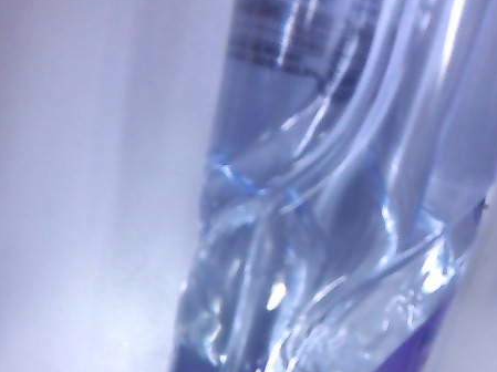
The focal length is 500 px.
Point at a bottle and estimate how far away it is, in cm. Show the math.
Pixel: (370, 103)
Opposite edges: (202, 228), (458, 275)
Size in pixels = sqrt((458 - 202)^2 + (275 - 228)^2) = 260 px
True size ≈ 7.0 cm
Depth = focal length * true size / size in pixels = 500 * 7.0 / 260 = 13.5 cm
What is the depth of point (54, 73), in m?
0.134
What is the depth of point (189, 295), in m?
0.147
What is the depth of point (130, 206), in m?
0.142
